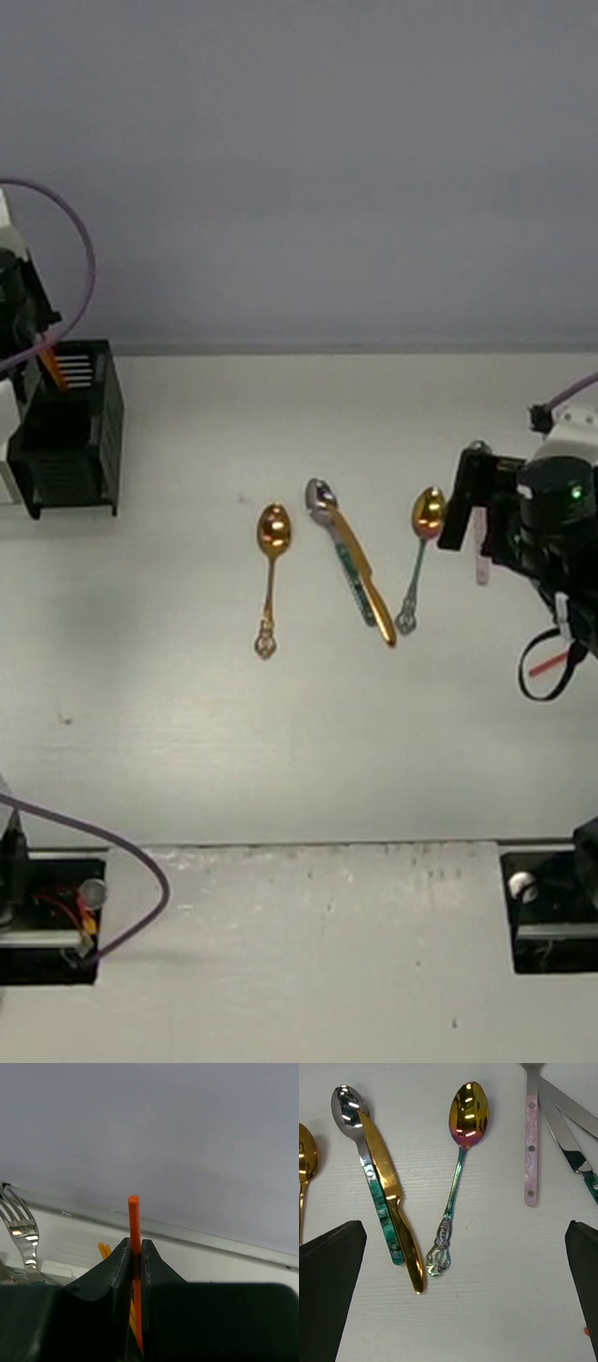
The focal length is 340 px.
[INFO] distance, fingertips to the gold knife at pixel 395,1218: 22.4 centimetres
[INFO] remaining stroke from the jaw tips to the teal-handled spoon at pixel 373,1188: 15.3 centimetres
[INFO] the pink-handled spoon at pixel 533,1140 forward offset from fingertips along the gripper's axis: 17.7 centimetres
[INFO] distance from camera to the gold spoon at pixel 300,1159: 37.6 centimetres
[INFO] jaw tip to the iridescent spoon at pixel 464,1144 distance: 22.0 centimetres
